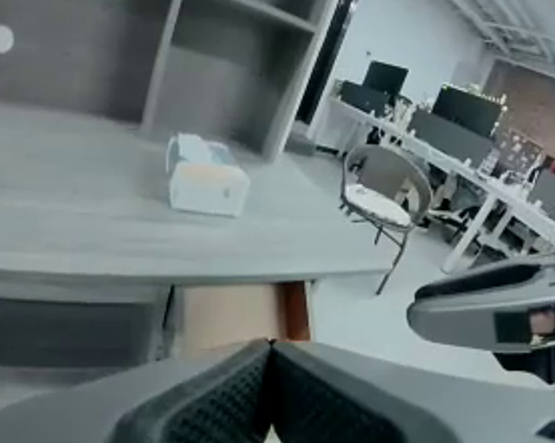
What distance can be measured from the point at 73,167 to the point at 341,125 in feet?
11.433

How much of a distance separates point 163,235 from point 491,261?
238.3cm

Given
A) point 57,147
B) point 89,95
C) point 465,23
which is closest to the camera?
point 57,147

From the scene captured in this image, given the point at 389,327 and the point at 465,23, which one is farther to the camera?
the point at 465,23

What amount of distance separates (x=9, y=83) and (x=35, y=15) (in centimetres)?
13.3

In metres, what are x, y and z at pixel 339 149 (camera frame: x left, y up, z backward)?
(-0.781, 0.893, -3.659)

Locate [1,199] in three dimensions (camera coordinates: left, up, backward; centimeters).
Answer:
(26.9, 1.6, -22.9)

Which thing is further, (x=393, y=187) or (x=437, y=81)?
(x=437, y=81)

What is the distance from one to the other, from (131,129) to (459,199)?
2605mm

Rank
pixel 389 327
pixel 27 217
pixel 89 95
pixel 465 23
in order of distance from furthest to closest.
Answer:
pixel 465 23 → pixel 389 327 → pixel 89 95 → pixel 27 217

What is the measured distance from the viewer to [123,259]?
241mm

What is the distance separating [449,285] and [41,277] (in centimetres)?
31.4

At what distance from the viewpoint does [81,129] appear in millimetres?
419

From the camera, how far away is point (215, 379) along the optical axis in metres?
0.082

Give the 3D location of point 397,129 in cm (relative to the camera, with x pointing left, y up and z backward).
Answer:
(-103.9, 77.8, -242.9)

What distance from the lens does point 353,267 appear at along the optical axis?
36.5 cm

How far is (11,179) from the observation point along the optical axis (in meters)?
0.257

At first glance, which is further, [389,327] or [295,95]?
[389,327]

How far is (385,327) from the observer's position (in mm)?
1343

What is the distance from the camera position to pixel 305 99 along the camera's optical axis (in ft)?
10.637

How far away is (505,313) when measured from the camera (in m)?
0.144

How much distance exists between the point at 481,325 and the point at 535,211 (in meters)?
1.982

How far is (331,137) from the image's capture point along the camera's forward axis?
11.576 feet
